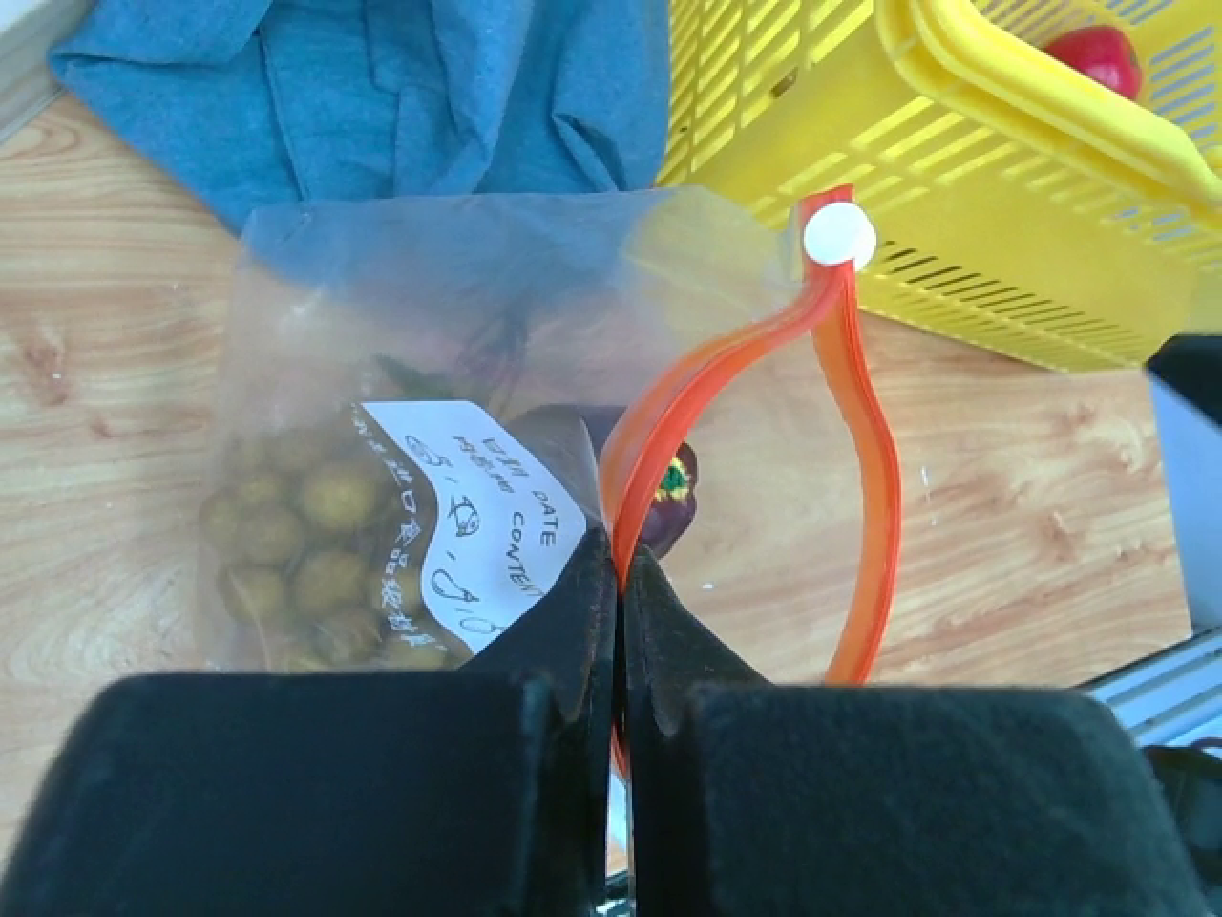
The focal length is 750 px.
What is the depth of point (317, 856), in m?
0.03
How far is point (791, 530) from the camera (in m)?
0.46
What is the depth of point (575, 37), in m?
0.34
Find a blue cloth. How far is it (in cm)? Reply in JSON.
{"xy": [260, 100], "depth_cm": 32.2}
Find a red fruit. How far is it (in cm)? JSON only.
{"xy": [1100, 52], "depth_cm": 53.7}
